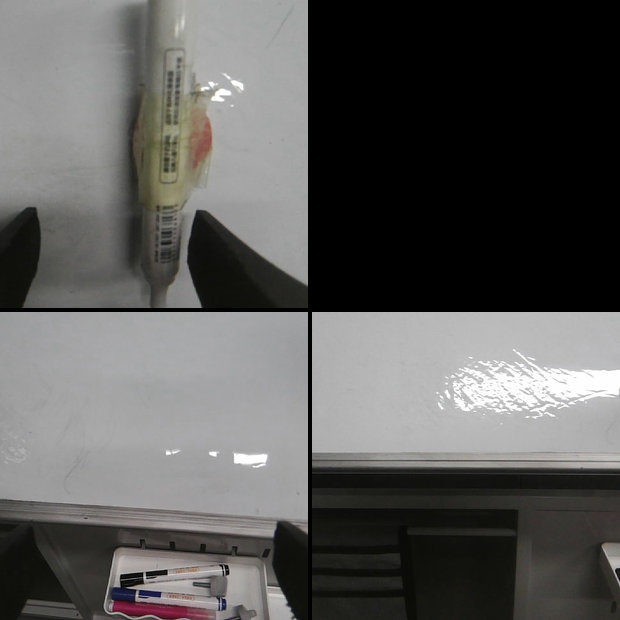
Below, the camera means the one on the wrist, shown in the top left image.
Operator: For this frame, decide whether the end effector is aligned with the whiteboard at 7,96 to within 2 in.
Robot: no
Operator: On which side, left or right, of the fingers is the white marker at 167,127?
Robot: right
Operator: Estimate the camera's range to the whiteboard at 7,96.
Robot: 5 in
